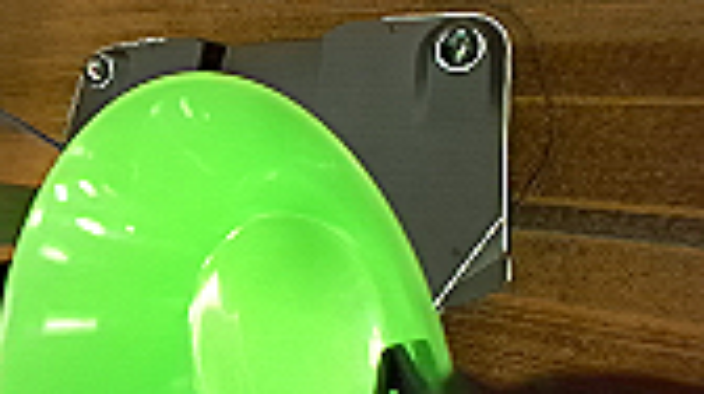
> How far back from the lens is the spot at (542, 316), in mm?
~628 millimeters
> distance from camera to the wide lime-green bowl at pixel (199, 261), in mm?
~189 millimeters
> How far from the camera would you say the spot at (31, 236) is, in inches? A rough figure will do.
~6 inches
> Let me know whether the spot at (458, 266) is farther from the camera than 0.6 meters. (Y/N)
N
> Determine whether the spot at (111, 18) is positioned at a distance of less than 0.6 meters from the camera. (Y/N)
N
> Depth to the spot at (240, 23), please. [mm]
~855 millimeters
